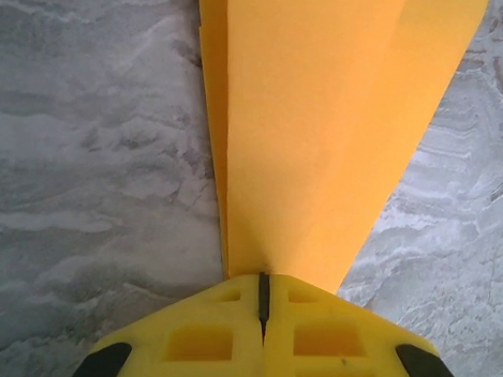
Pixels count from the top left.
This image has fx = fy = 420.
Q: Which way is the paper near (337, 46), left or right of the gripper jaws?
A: Right
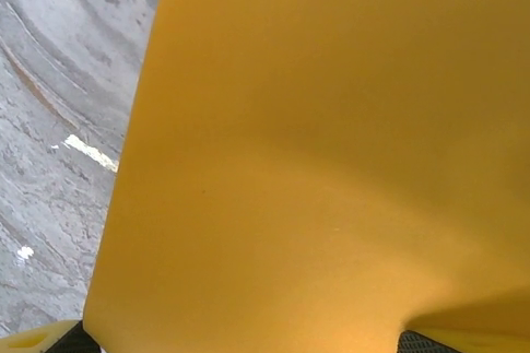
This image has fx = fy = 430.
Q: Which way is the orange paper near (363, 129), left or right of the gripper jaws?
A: Right
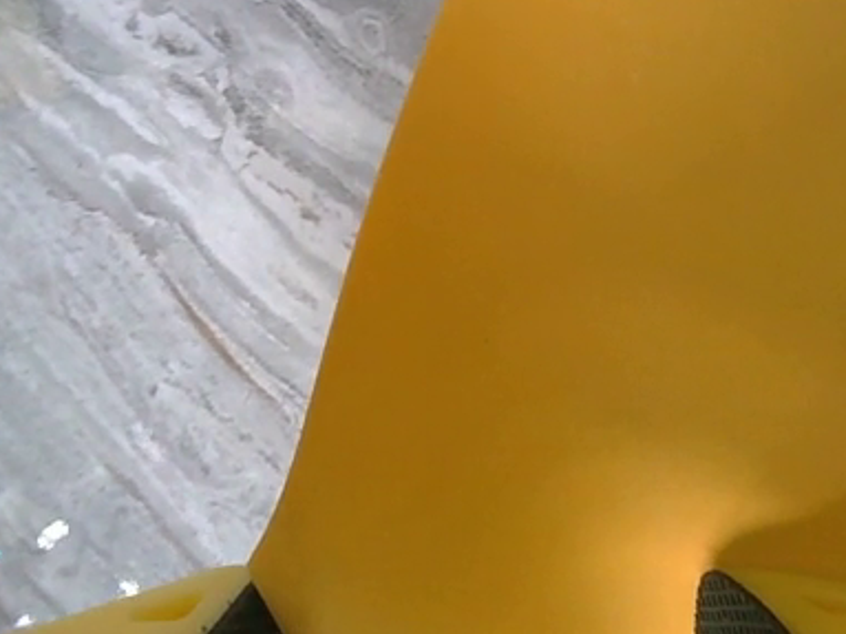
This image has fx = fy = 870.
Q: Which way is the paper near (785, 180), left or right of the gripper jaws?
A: Right
